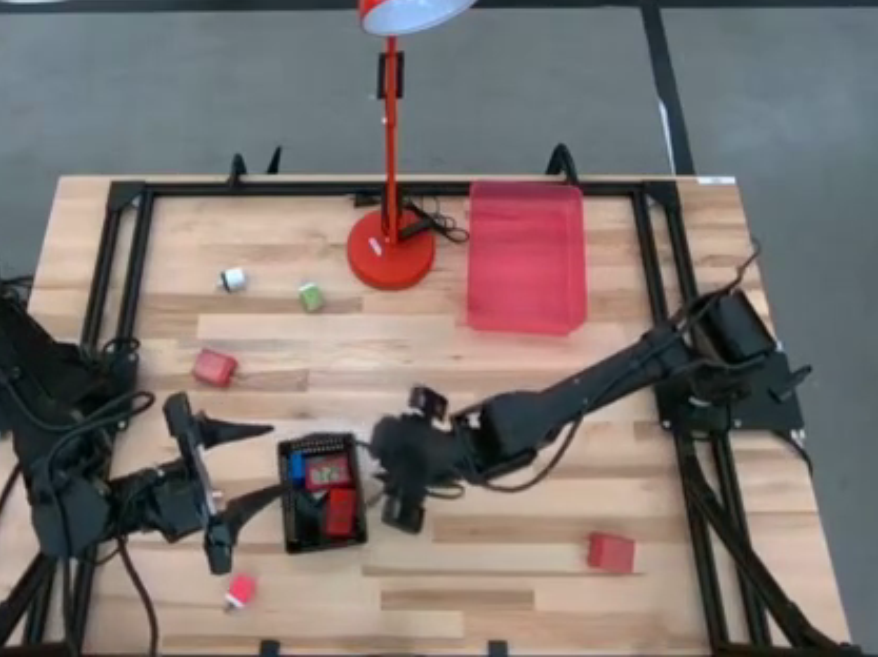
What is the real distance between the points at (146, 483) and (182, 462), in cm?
6.9
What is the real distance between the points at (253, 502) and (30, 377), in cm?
25.3
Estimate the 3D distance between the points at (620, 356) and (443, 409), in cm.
28.0
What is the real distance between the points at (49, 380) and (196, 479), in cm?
34.2
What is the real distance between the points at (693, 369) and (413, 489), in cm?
30.9
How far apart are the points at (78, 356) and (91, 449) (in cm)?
27.7
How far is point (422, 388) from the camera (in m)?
0.875
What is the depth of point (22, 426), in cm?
64.7
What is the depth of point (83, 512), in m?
0.563
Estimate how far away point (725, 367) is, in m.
0.648
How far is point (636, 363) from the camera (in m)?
0.662
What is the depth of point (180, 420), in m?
0.638
